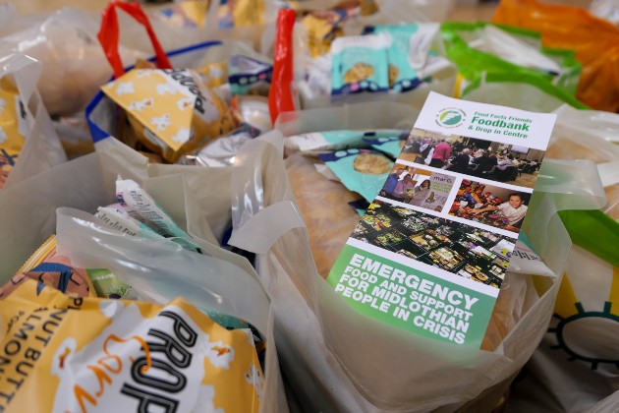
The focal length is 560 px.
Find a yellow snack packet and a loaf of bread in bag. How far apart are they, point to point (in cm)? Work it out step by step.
Yellow snack packet: at (171, 109), depth: about 51.5 cm
Loaf of bread in bag: at (342, 223), depth: about 41.8 cm
Gap in the image plane: about 18.2 cm
Depth gap = 51.5 - 41.8 = 9.7 cm
Distance = sqrt(gap in the image plane^2 + depth gap^2) = sqrt(18.2^2 + 9.7^2) = 20.6 cm
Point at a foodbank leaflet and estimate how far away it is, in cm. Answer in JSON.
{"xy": [445, 220], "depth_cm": 38.0}
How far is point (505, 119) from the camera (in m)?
0.421
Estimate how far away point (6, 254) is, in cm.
42.0
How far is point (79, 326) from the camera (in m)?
0.303
